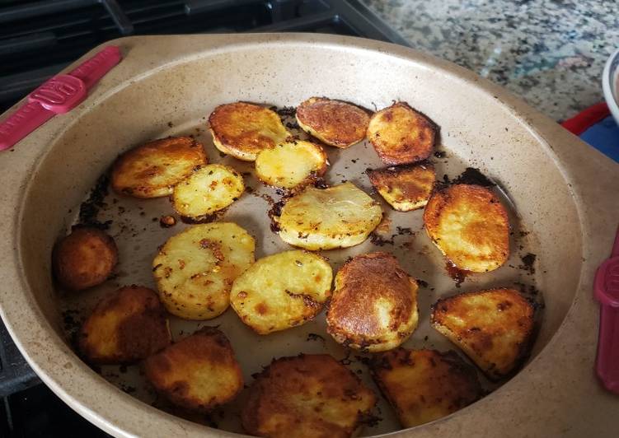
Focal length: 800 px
> how far away is the sliced potato at (307,398) from the camera in this shot
Report lengths in cm.
35.3 cm.
> the depth at the spot at pixel (113,56), in cm?
45.3 cm.
> What is the distance between the sliced potato at (307,398) and the golden brown potato slice at (425,384), measured point to point, in cm?
5.4 cm.
> what is distance of the spot at pixel (575,185) to the camera
Report lengths in cm.
39.9 cm.
> Tell me how far into the scene the golden brown potato slice at (425,384) sits, measured from the camera. Report lengths in cm.
36.1 cm.
> Estimate how far from the lens the spot at pixel (120,260) is. Report lengths in cm.
41.3 cm.
